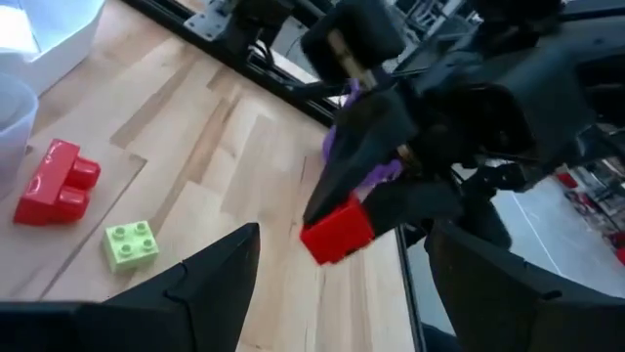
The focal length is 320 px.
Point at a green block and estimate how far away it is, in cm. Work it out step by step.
Location: (129, 242)
Edges: (123, 224), (136, 266)
Size in the image = √((136 − 123)² + (266 − 224)²) = 44 px
Real size ≈ 3.5 cm
Depth = focal length × real size / size in the image = 320 × 3.5 / 44 = 25.5 cm
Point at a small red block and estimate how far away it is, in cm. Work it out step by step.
Location: (339, 235)
Edges: (312, 252), (366, 215)
Size in the image = √((366 − 312)² + (252 − 215)²) = 65 px
Real size ≈ 3.2 cm
Depth = focal length × real size / size in the image = 320 × 3.2 / 65 = 15.8 cm
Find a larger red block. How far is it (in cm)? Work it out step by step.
Location: (55, 197)
Edges: (44, 224), (76, 146)
Size in the image = √((76 − 44)² + (224 − 146)²) = 84 px
Real size ≈ 6.6 cm
Depth = focal length × real size / size in the image = 320 × 6.6 / 84 = 25.1 cm
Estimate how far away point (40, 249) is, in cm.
23.0
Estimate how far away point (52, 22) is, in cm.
34.9
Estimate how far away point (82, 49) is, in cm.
34.7
